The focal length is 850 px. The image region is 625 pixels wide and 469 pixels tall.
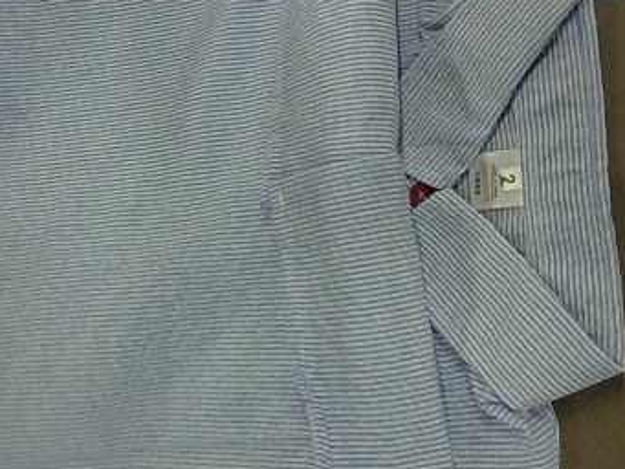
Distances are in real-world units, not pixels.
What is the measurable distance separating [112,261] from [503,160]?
0.208 m

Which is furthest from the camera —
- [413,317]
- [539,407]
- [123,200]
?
[123,200]

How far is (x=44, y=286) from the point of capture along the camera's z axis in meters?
0.466

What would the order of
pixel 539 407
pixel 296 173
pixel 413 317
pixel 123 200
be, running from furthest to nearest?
pixel 123 200
pixel 296 173
pixel 413 317
pixel 539 407

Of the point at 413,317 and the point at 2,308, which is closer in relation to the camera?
the point at 413,317

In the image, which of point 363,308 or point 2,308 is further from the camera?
point 2,308

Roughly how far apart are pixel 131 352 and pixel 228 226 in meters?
0.082

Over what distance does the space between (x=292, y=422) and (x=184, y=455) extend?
0.195 ft

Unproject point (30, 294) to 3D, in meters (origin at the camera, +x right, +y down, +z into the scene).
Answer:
(-0.152, 0.032, 0.471)

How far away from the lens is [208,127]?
0.434 m

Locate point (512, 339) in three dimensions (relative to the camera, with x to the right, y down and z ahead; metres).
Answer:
(0.083, 0.043, 0.352)

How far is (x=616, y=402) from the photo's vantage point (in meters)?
0.342

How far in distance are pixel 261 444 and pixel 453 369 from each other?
9.9cm

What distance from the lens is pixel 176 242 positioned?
0.431m

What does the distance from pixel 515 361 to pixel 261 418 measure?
4.90 inches

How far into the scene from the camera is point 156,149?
1.462ft

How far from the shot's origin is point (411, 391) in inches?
14.69

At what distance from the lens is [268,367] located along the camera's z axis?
0.405 metres

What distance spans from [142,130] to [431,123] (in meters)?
0.162

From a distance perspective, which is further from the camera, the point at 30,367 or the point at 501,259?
the point at 30,367

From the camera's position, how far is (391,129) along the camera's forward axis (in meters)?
0.385

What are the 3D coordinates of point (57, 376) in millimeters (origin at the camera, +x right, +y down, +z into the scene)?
(-132, 73, 456)

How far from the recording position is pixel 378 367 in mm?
379
